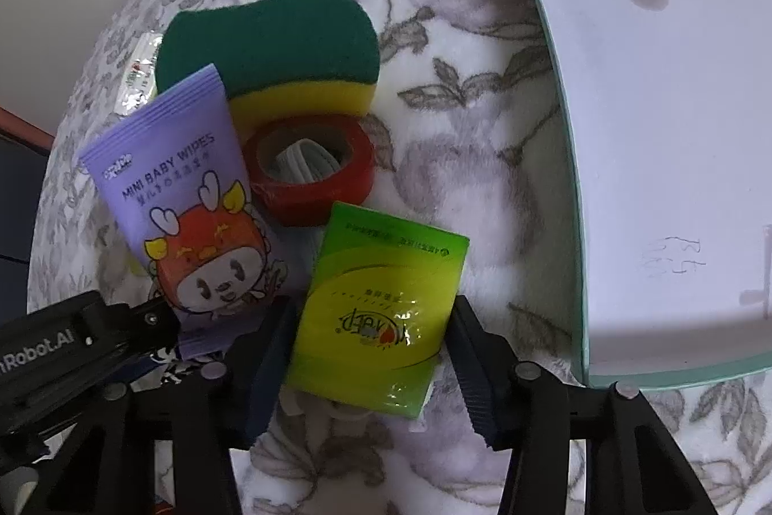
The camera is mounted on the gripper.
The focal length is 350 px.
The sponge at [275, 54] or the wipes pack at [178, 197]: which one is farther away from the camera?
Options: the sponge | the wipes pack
the sponge
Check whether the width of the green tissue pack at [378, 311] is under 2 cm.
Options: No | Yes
No
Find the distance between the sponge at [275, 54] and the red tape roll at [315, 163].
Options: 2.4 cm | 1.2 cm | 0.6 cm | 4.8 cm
4.8 cm
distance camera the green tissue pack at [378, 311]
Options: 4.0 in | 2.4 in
4.0 in
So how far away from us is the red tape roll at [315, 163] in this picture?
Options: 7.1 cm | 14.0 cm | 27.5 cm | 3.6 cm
14.0 cm
